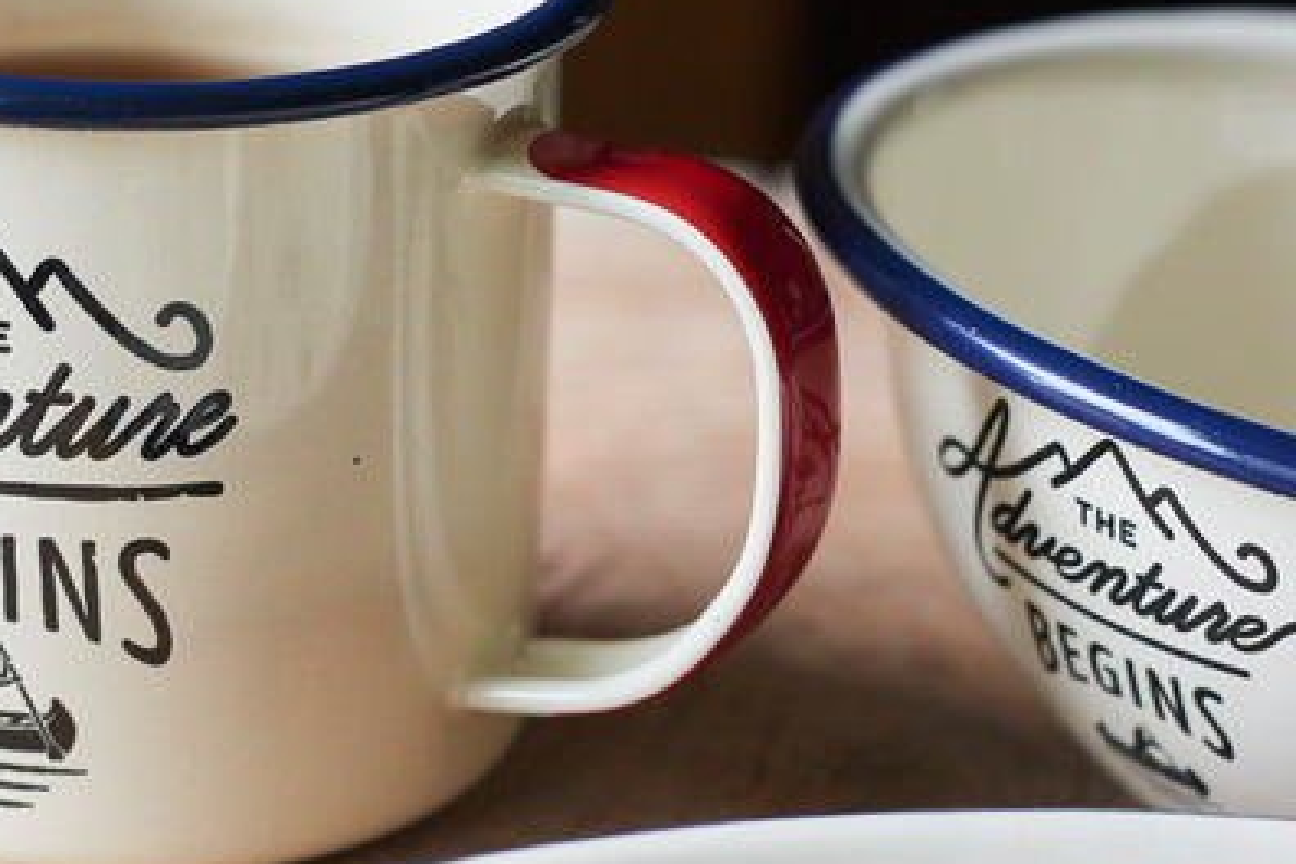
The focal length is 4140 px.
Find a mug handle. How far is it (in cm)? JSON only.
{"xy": [780, 404], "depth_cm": 39.9}
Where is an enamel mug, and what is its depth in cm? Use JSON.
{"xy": [168, 335], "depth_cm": 38.8}
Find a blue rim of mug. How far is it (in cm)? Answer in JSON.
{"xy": [122, 99], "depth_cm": 37.7}
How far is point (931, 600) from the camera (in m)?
0.486
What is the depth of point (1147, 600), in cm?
40.0
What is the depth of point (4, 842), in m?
0.413
